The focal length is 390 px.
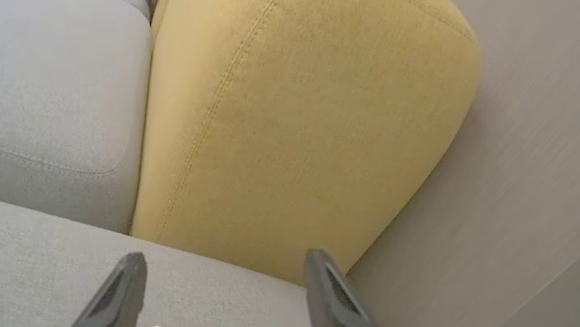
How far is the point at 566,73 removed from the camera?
1.487ft

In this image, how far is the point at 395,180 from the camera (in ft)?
1.62

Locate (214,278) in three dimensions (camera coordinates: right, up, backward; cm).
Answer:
(-7.1, -11.0, -36.2)

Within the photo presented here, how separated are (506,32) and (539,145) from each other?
0.17 meters

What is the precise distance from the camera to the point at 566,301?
1.328 ft

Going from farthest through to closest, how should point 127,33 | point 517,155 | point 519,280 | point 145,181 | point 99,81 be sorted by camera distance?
point 127,33
point 99,81
point 145,181
point 517,155
point 519,280

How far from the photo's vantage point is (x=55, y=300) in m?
0.23

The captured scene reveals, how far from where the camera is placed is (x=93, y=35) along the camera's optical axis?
84.3 cm

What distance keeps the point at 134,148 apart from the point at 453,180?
43.9cm

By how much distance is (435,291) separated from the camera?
473 millimetres

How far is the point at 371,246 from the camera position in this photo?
1.907 ft

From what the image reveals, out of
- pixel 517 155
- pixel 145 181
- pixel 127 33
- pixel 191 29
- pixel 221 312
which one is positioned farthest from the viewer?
pixel 127 33

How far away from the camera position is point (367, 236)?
0.53m

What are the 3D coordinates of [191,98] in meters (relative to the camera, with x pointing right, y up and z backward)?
(-0.108, 0.071, -0.434)

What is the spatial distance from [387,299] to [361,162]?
193mm

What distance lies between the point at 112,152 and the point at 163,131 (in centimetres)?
8.9

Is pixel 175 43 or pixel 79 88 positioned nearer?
pixel 79 88

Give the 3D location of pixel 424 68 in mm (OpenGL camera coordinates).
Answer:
(132, 92, -444)

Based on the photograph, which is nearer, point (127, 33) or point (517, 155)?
point (517, 155)

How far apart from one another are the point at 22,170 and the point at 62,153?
5.1 centimetres

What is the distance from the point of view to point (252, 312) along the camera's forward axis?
1.128 feet

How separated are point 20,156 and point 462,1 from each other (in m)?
0.62
